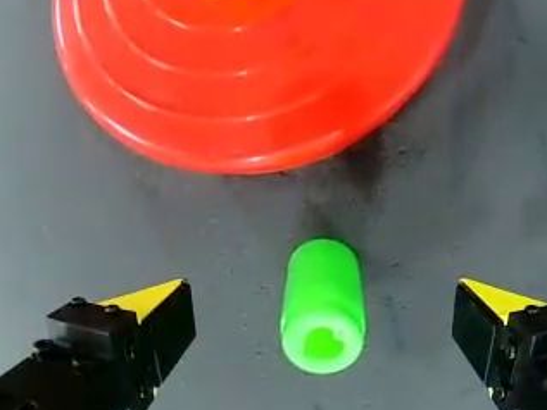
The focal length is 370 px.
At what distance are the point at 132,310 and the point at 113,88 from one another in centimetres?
7.6

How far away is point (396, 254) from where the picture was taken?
0.135 metres

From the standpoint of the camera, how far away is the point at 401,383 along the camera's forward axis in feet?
0.484

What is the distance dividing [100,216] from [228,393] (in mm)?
102

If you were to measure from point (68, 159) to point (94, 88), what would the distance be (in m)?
0.051

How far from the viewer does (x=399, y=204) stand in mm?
131

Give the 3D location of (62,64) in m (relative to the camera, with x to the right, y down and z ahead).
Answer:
(-0.088, -0.052, 0.122)

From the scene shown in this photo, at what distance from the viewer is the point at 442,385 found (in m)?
0.145

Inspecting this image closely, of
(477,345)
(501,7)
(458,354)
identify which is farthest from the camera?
(458,354)

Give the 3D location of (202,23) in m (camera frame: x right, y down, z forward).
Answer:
(-0.025, -0.059, 0.109)

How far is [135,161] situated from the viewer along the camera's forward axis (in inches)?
5.73

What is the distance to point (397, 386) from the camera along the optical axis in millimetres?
148

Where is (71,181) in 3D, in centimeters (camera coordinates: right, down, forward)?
(-9.7, -0.8, 15.4)

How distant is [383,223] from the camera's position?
0.134 m

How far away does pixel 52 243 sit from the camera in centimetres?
16.4

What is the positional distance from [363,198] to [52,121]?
0.147 metres

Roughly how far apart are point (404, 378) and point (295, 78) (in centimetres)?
13.6

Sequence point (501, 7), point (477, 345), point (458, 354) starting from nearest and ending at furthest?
1. point (477, 345)
2. point (501, 7)
3. point (458, 354)

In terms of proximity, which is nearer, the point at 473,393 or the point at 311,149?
the point at 311,149

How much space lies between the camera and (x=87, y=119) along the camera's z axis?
147 mm

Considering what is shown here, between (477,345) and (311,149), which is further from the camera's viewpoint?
(311,149)

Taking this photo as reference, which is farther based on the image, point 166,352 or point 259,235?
point 259,235

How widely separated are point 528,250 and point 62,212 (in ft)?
0.698
